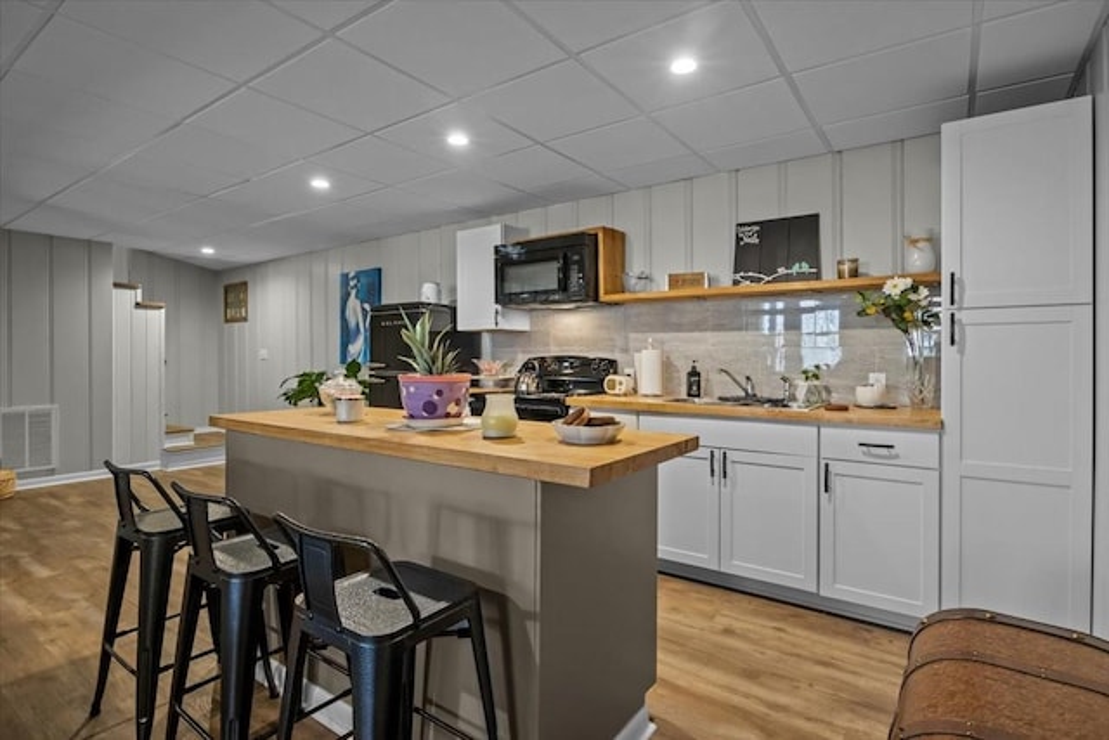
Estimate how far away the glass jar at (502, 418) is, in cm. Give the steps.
Edge pixels: (499, 392), (499, 439)
Actual span ~ 13.8 cm
Apparent span = 439 - 392 = 47 px
Focal length ~ 600 px
Depth = focal length * actual span / apparent span = 600 * 13.8 / 47 = 176.2 cm
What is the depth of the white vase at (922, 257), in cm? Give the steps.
Edge pixels: (920, 235), (920, 273)
Actual span ~ 19.5 cm
Apparent span = 273 - 235 = 38 px
Depth = focal length * actual span / apparent span = 600 * 19.5 / 38 = 307.9 cm
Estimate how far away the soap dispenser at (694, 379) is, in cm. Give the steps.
Edge pixels: (693, 360), (693, 398)
Actual span ~ 24.8 cm
Apparent span = 398 - 360 = 38 px
Depth = focal length * actual span / apparent span = 600 * 24.8 / 38 = 391.6 cm
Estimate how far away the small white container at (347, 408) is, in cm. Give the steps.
Edge pixels: (333, 408), (365, 408)
Actual span ~ 11.3 cm
Apparent span = 365 - 333 = 32 px
Depth = focal length * actual span / apparent span = 600 * 11.3 / 32 = 211.9 cm
